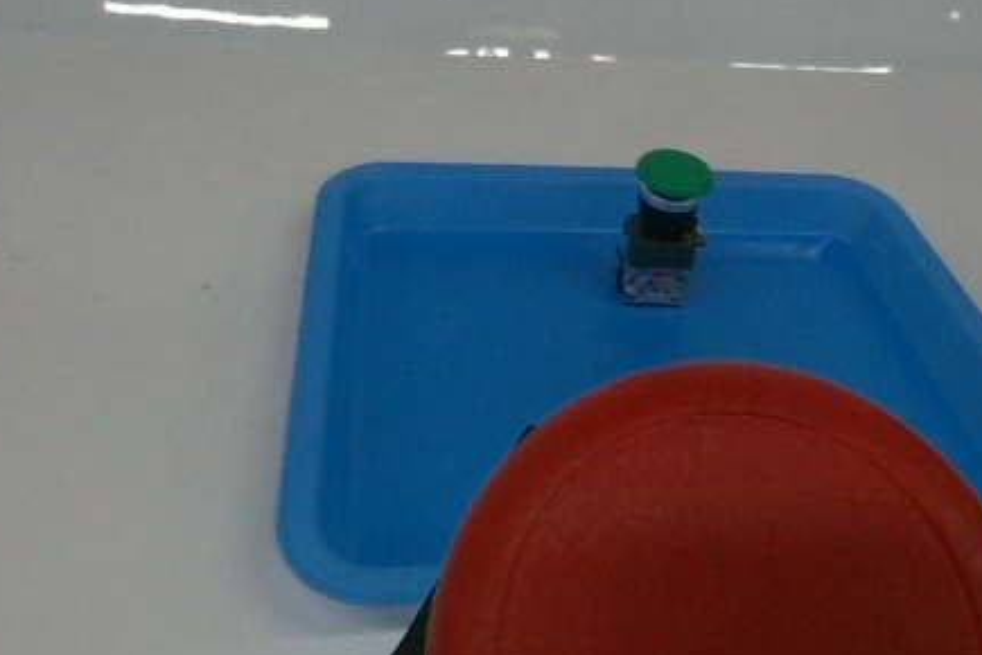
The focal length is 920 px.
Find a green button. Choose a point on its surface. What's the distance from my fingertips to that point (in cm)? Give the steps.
Where the fingertips would meet: at (682, 467), depth ≈ 10.0 cm
Green button: at (678, 177), depth ≈ 43.1 cm
Forward = object depth − fingertip depth = 43.1 − 10.0 = 33.1 cm
Right of the fingertips ≈ 2.7 cm
Down from the fingertips ≈ -6.2 cm
Total distance = √(forward² + right² + down²) = √(33.1² + 2.7² + (-6.2)²) = 33.8 cm
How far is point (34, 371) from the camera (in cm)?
38.7
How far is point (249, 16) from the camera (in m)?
0.654
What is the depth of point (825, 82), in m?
0.740
